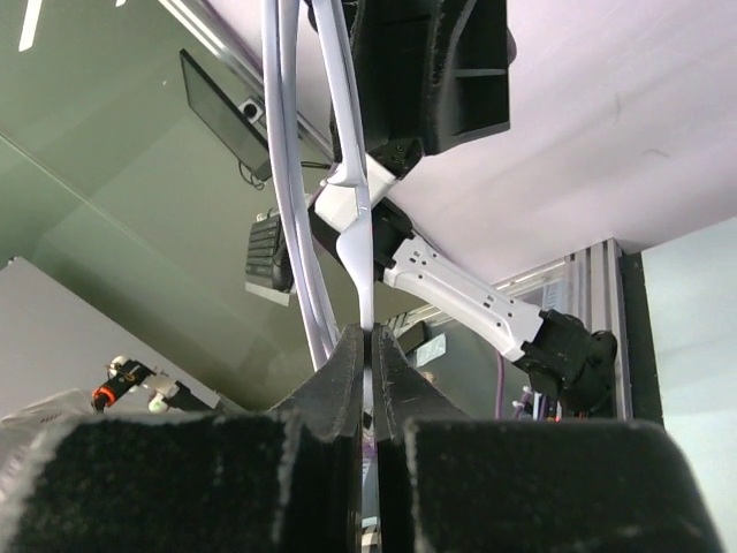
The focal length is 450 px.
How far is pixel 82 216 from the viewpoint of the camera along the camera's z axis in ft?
4.499

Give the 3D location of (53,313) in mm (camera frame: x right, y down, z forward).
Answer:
(-1128, 122, 1569)

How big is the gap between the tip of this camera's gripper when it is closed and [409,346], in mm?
877

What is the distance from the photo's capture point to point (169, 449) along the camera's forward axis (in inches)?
1.30

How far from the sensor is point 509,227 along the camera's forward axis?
831 mm

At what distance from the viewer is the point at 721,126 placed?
23.73 inches

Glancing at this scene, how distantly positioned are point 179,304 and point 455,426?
5.533ft

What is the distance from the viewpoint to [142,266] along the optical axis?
1471mm

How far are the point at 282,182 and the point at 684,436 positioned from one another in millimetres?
546

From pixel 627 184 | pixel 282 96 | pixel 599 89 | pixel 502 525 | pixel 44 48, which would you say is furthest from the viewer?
pixel 44 48

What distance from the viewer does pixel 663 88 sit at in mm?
594

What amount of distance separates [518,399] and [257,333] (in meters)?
1.078

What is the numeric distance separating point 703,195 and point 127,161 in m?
1.225

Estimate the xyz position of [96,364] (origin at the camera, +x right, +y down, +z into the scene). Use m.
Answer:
(-0.996, 0.306, 1.600)

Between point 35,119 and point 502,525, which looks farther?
point 35,119

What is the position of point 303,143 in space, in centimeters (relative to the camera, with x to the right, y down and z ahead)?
(-12.7, -24.5, 81.2)

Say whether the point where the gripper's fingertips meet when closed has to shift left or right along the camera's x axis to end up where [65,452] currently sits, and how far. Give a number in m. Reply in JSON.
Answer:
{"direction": "left", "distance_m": 0.022}

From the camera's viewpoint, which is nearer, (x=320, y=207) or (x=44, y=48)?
(x=320, y=207)

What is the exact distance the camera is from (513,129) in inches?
27.62

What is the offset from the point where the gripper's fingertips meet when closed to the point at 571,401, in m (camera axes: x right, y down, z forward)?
(0.249, 0.136, 0.410)

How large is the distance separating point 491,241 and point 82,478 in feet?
2.867

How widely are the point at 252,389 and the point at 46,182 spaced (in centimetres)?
106.0

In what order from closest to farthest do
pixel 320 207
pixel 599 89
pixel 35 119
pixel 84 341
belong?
pixel 320 207
pixel 599 89
pixel 35 119
pixel 84 341

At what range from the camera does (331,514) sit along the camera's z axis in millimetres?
56

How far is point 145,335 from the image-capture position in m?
1.850

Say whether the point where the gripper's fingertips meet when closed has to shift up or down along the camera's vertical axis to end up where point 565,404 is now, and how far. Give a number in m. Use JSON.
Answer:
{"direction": "down", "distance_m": 0.143}

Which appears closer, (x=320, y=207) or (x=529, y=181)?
(x=320, y=207)
